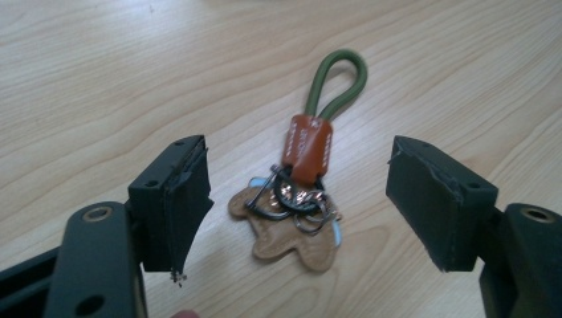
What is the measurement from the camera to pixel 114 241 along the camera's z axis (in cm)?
6.1

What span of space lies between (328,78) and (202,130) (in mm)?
93

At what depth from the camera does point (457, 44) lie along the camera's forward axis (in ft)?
0.77

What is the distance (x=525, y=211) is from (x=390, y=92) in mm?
147

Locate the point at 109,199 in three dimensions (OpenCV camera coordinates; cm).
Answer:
(-8.6, 2.0, 14.2)

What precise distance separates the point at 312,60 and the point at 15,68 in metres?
0.18

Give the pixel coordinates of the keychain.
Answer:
(301,199)

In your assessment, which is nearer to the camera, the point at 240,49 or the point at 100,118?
the point at 100,118

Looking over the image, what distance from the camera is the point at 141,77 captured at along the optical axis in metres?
0.18

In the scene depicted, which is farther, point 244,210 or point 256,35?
point 256,35

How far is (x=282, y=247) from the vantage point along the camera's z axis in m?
0.14

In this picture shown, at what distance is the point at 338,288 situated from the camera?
0.14 m

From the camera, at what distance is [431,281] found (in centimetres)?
14.6

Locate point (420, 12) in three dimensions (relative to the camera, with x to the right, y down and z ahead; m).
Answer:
(0.120, -0.126, 0.246)

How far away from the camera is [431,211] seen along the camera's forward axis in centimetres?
8.3

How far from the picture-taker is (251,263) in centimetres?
13.8

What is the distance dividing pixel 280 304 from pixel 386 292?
5.3 centimetres

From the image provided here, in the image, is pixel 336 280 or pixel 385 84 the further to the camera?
pixel 385 84
